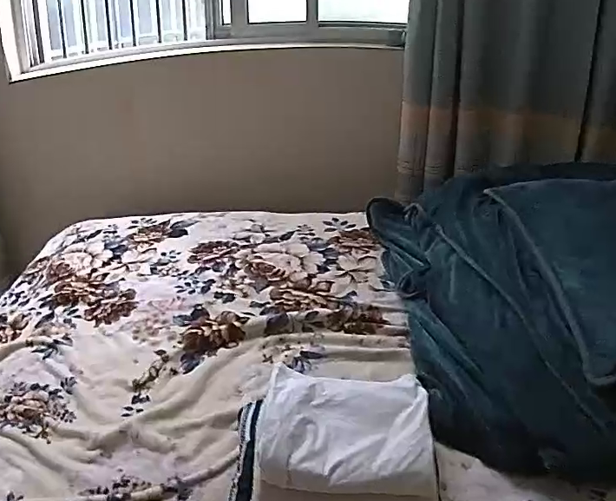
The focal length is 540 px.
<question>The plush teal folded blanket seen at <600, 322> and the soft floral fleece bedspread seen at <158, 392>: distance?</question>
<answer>Roughly 69.6 centimetres</answer>
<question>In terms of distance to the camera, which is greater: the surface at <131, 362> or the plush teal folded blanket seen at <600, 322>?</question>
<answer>The surface at <131, 362></answer>
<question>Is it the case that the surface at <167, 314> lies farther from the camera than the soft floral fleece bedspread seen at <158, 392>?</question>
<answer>Yes</answer>
